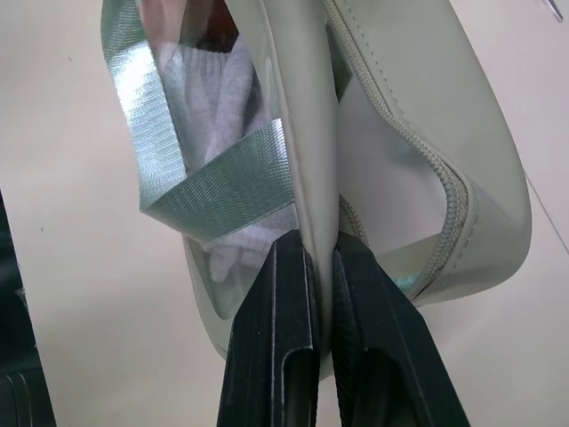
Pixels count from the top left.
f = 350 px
- distance camera to the point at (291,132): 7.9cm.
- straight-line distance the point at (291,132) to the point at (159,128): 9.2cm.
- dist the point at (283,124) to the point at (443,277): 5.9cm.
- lens-to-point at (521,205) distance: 9.9cm.
